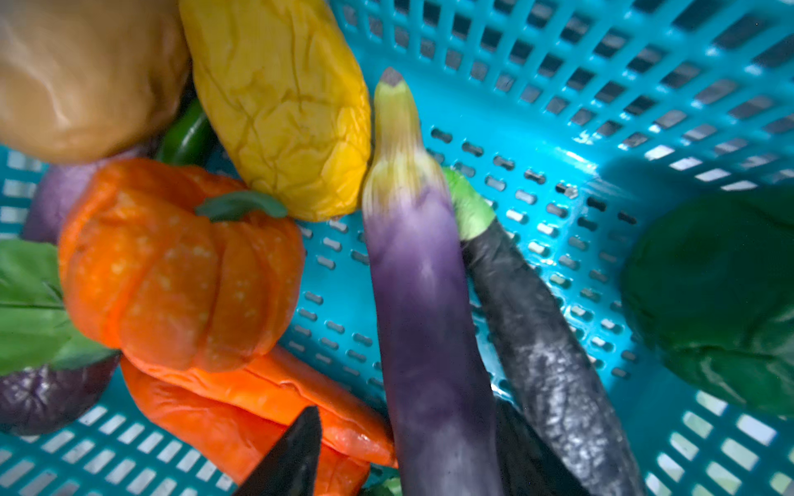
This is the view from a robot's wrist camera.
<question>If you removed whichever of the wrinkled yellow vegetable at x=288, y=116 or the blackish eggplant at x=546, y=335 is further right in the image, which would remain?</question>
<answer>The wrinkled yellow vegetable.</answer>
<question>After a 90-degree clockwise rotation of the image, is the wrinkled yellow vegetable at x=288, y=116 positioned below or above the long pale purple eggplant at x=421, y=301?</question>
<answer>Above.</answer>
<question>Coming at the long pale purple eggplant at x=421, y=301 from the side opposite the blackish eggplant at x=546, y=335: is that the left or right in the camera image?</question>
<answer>Left.</answer>
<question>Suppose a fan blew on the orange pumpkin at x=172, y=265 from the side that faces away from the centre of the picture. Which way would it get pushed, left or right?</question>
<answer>Right.</answer>
